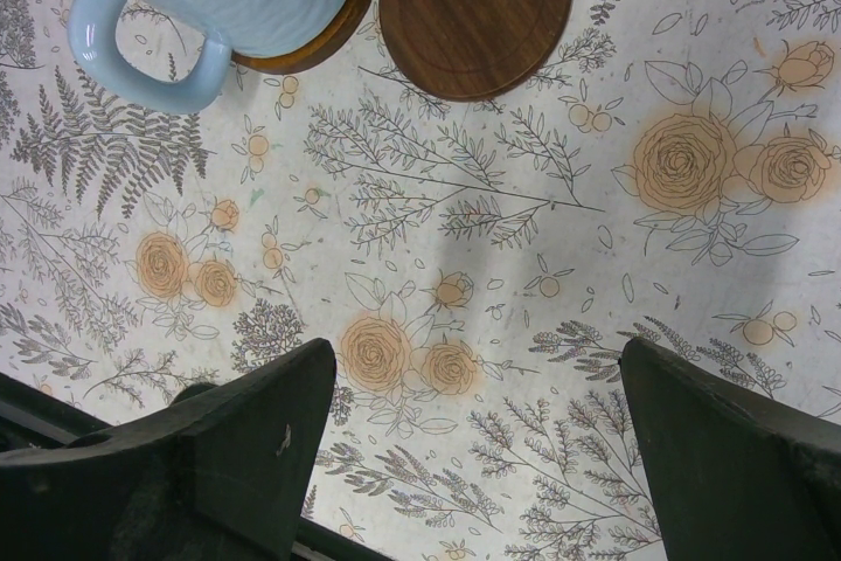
Q: Should someone who says the light-blue cup appears left of the gripper in the wrist camera view be corrected?
A: no
Q: If this photo were cut into a left photo and a right photo, which one, left or right, would the light-blue cup mostly fit into?
A: left
